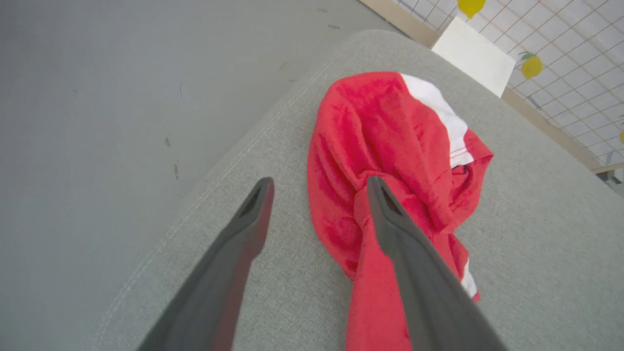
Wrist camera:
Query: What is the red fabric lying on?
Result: A grey speckled surface
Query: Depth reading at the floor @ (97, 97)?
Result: The camera is separated from the floor @ (97, 97) by 593 millimeters.
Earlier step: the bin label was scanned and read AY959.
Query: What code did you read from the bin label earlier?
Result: AY959
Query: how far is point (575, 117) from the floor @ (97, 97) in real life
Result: The 3D distance between the floor @ (97, 97) and point (575, 117) comes to 1307 millimeters.
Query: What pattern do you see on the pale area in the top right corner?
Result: It has a grid of lines with yellow, lemon-like shapes.
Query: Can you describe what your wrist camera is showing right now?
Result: A crumpled piece of fabric, red with some white parts, lies on a grey speckled surface between the two dark fingers of the gripper. Behind it at the upper right is a white area with grid lines and yellow fruit-like shapes, with a plain white flat piece near its edge. A smooth grey area with a few dark specks fills the left side.
